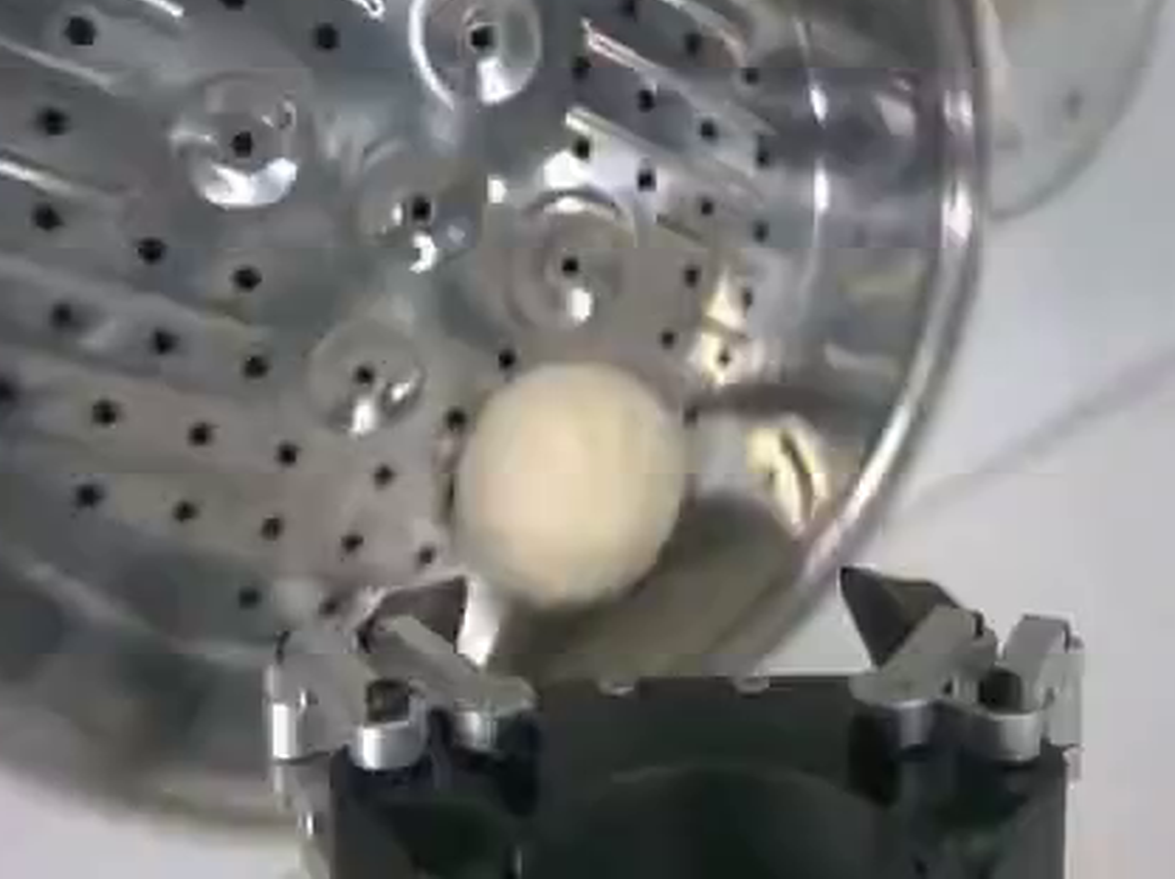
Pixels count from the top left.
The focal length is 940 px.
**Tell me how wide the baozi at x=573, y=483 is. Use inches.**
Maybe 2.7 inches.

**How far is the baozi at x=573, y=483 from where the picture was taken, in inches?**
10.8 inches, roughly.

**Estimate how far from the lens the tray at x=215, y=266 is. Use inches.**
Approximately 9.8 inches.

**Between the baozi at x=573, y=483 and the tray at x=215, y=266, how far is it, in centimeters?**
About 11.5 centimeters apart.

